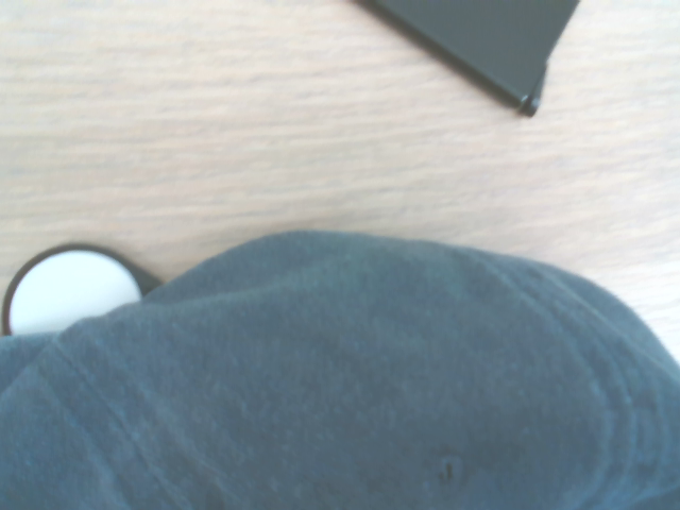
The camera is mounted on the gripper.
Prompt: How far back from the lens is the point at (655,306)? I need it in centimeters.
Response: The depth is 21.1cm.

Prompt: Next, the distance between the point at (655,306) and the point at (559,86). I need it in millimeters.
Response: Estimated: 78mm.

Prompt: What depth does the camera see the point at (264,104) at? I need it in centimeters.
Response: Its depth is about 19.2cm.

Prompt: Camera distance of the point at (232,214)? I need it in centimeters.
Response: Depth: 19.0cm.

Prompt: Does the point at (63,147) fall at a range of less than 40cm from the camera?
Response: yes

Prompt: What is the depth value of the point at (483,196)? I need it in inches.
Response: That's 8.0in.

